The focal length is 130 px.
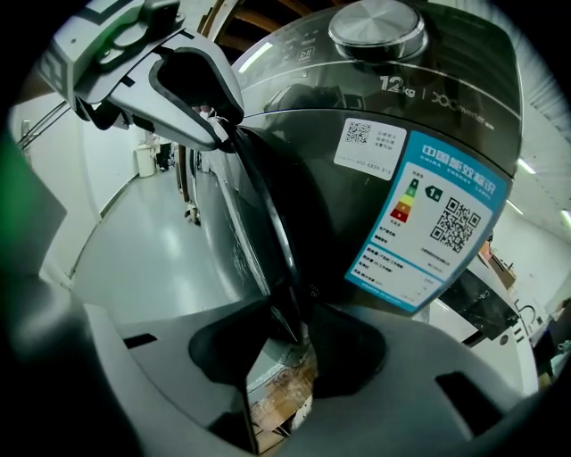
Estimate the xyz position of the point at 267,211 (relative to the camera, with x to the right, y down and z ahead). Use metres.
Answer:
(-0.016, -0.013, 0.097)

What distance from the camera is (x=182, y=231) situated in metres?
1.068

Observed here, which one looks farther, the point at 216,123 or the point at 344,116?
the point at 216,123

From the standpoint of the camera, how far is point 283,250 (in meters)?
0.098

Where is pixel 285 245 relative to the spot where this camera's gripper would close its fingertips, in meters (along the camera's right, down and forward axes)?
(0.004, -0.042, -0.009)

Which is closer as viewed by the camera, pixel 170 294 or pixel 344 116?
pixel 344 116

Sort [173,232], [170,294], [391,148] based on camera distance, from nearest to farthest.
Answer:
[391,148] → [170,294] → [173,232]

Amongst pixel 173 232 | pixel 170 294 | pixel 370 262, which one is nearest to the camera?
pixel 370 262

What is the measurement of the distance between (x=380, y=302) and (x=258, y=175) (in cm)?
13.6

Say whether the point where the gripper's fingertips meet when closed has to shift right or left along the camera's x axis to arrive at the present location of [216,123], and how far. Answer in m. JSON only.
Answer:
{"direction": "left", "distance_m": 0.059}

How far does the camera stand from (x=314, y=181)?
0.321 feet

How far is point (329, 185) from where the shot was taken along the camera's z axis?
90mm

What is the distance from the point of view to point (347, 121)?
0.223 ft

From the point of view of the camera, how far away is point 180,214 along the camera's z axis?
1264mm

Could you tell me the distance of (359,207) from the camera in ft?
0.262

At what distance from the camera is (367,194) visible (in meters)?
0.074

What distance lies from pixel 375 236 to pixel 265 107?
6.16 inches

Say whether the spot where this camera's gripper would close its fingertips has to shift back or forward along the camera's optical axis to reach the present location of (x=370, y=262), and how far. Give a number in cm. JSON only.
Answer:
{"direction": "back", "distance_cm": 2.3}

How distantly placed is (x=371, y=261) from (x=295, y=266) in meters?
0.054

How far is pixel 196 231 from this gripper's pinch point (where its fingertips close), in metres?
1.290

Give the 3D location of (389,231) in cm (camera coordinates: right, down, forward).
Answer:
(6.1, 0.1, 7.1)

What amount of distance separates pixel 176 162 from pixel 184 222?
3.418ft

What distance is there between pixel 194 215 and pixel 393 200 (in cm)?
138.2

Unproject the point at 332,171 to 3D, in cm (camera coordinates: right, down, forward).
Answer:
(3.0, -4.0, 8.6)

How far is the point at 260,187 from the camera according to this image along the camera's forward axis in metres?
0.097

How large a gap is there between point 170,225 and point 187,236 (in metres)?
0.322

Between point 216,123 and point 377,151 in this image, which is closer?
point 377,151
